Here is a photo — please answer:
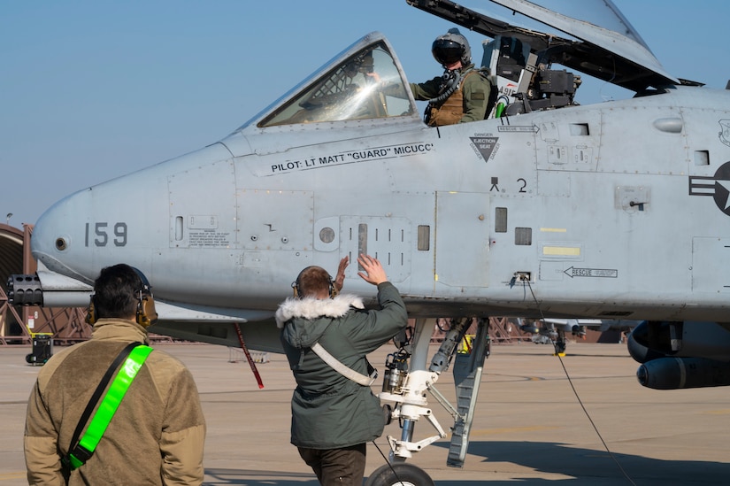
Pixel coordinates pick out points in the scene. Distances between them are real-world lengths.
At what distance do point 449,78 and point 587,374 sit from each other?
28336 millimetres

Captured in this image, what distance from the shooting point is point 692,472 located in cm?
1183

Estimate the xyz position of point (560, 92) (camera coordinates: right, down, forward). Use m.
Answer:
(1.71, -1.32, 8.41)

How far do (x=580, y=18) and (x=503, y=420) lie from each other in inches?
437

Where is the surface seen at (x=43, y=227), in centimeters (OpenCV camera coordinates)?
(-237, -12, 708)

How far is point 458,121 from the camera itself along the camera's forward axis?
26.8 ft

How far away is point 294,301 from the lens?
6.10 metres

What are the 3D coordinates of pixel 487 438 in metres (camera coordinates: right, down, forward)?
(1.94, 3.10, 15.25)

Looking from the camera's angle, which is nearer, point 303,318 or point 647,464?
point 303,318

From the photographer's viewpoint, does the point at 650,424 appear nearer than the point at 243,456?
No

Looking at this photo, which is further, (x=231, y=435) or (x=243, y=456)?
(x=231, y=435)

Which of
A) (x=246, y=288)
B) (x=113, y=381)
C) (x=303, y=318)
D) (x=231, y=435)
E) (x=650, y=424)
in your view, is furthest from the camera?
(x=650, y=424)

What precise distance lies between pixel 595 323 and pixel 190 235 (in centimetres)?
5169

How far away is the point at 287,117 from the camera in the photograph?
7695 millimetres

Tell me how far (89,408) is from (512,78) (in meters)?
5.78

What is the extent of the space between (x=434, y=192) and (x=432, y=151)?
0.34 meters

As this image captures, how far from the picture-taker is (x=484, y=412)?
19719 mm

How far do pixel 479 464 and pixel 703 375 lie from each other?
3109 millimetres

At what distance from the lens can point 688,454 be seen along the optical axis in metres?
13.3

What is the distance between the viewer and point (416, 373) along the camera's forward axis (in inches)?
309

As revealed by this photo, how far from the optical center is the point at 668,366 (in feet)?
40.7

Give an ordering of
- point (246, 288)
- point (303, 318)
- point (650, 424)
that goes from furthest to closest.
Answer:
point (650, 424) > point (246, 288) > point (303, 318)

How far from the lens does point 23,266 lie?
48656 millimetres
